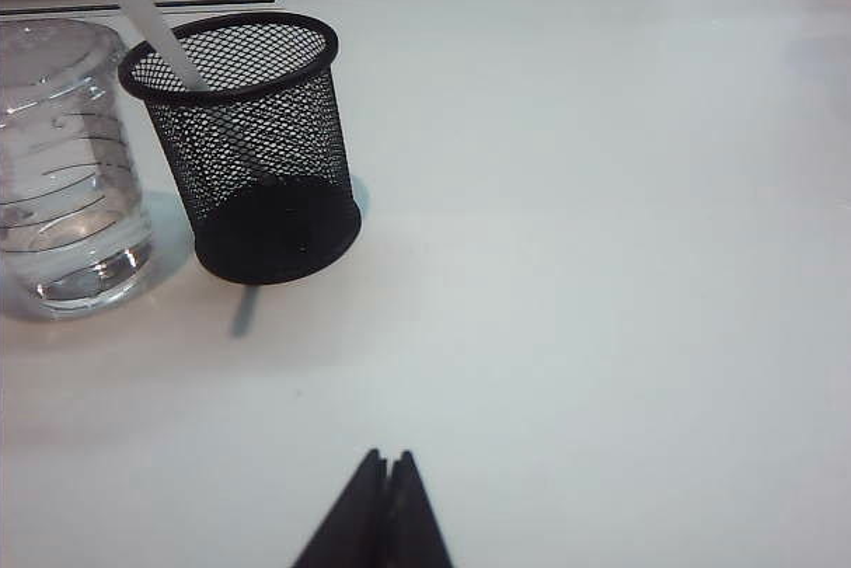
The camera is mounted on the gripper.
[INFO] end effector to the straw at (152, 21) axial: 16.1 centimetres
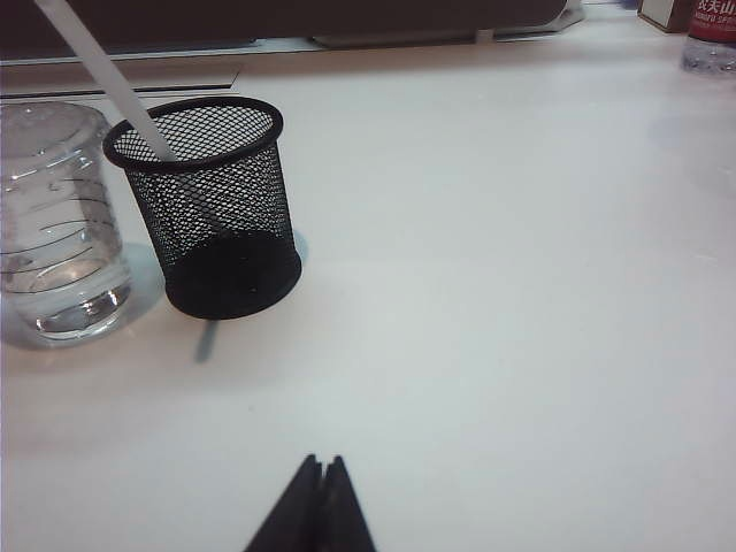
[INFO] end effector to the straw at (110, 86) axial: 16.2 centimetres
